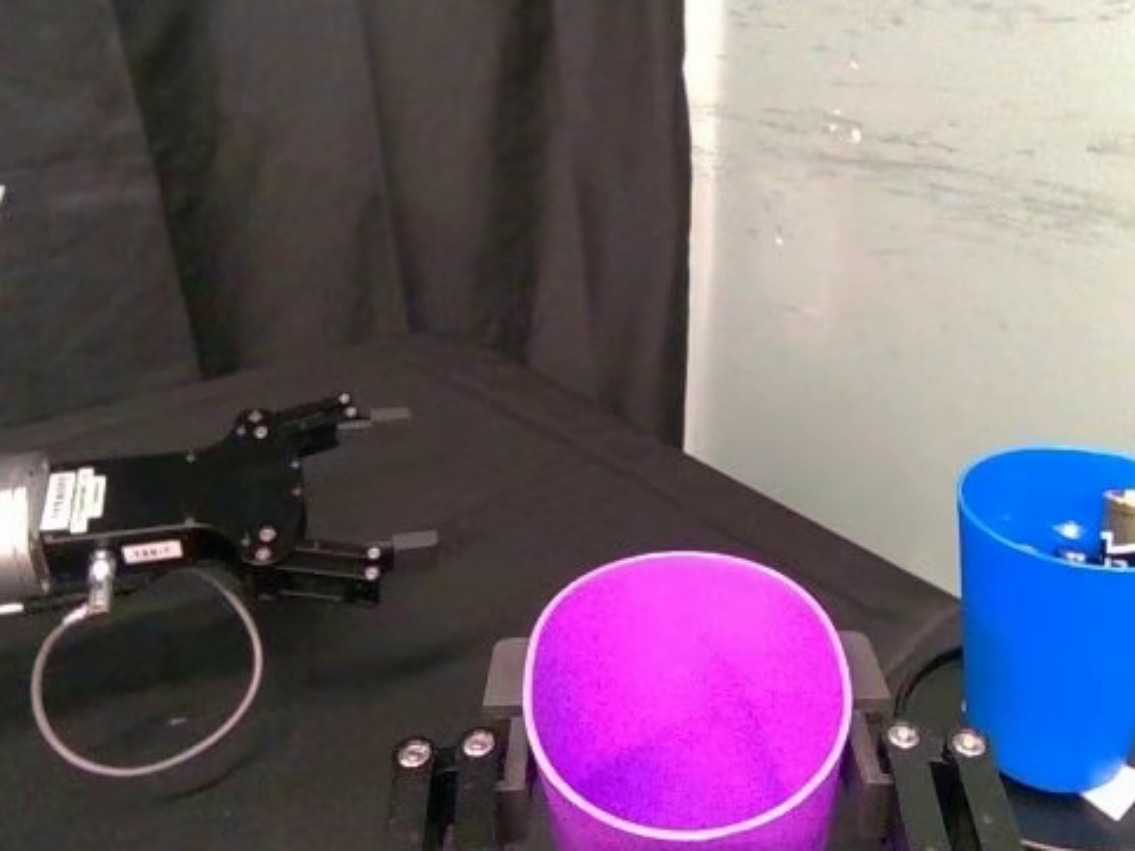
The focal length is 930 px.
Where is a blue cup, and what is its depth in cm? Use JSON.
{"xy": [1070, 641], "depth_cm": 22.6}
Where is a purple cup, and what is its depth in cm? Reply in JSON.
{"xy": [690, 704], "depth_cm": 17.1}
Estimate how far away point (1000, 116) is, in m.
0.72
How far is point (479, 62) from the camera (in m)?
0.85
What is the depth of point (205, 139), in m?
0.76
